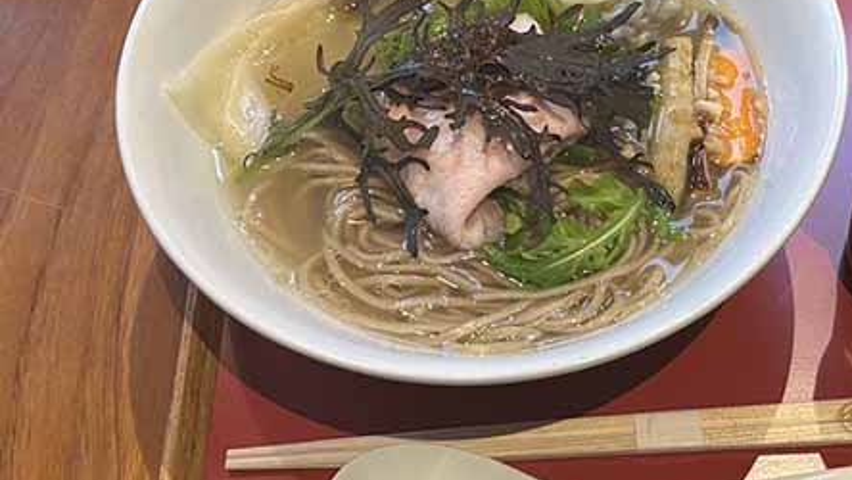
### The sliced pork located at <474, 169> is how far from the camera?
~0.493 m

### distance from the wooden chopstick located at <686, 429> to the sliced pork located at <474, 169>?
~0.096 m

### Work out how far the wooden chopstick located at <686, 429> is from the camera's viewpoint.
~0.471 m

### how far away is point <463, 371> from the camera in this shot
~0.426 m

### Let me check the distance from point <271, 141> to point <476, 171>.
~0.069 m

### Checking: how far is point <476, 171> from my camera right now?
~0.493 m

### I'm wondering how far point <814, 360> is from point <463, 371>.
~0.114 m

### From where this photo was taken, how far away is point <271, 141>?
~0.516 m

